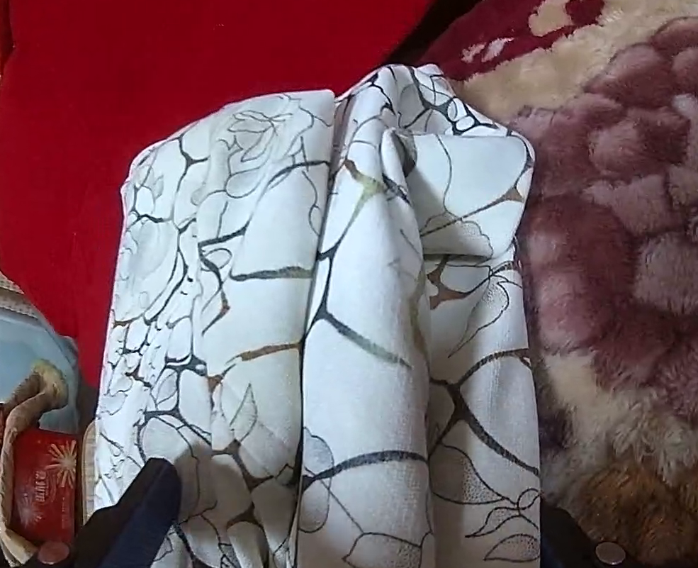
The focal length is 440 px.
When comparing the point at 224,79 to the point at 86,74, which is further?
the point at 86,74

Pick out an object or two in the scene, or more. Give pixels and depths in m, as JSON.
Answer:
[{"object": "red box", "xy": [47, 481], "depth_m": 0.853}]

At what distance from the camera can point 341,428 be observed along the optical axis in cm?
10.0

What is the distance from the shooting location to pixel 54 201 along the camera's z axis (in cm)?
59.9

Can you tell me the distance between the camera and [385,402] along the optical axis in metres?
0.100

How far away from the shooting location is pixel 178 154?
0.196 metres

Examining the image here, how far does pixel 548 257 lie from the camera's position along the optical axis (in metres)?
0.142

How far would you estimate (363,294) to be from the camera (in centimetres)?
11.4

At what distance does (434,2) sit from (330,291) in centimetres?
22.0

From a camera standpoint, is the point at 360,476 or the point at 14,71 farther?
the point at 14,71

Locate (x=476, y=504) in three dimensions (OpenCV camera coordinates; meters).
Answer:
(0.033, 0.054, 0.097)

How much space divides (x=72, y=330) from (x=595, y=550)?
1.098 meters

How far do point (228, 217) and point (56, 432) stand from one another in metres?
1.181

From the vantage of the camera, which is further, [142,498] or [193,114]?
[193,114]

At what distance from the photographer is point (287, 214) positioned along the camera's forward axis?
5.37 inches

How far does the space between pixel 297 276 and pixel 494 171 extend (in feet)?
0.246

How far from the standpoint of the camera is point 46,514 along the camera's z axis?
82.6 centimetres

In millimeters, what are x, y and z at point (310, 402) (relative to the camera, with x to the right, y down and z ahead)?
(-10, 31, 111)
